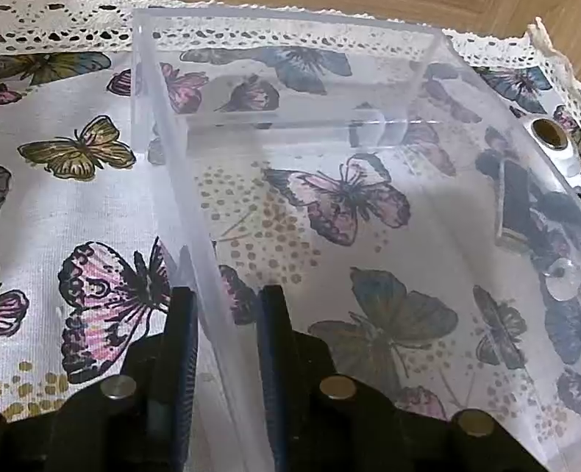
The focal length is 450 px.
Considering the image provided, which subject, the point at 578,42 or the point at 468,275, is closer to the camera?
the point at 468,275

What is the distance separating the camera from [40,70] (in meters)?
0.212

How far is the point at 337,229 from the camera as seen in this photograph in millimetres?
215

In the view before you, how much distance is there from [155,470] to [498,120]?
0.196 metres

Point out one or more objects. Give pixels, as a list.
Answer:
- clear plastic bin (375, 167)

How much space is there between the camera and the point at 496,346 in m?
0.201

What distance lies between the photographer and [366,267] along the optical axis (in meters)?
0.206

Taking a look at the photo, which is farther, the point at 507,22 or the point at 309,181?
the point at 507,22

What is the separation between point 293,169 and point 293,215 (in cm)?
3.1

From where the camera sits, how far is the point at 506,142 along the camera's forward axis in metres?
0.192

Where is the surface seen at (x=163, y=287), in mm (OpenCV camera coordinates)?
(-49, 21, 172)

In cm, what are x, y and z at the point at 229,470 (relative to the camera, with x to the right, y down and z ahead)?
(-1.8, 8.0, 13.7)

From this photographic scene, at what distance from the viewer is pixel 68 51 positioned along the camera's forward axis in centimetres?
22.3

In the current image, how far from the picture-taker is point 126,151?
207 mm

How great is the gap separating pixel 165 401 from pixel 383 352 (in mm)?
124

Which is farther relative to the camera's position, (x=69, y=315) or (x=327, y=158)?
(x=327, y=158)

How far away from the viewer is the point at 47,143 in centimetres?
19.3

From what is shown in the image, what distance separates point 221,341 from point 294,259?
0.325 ft
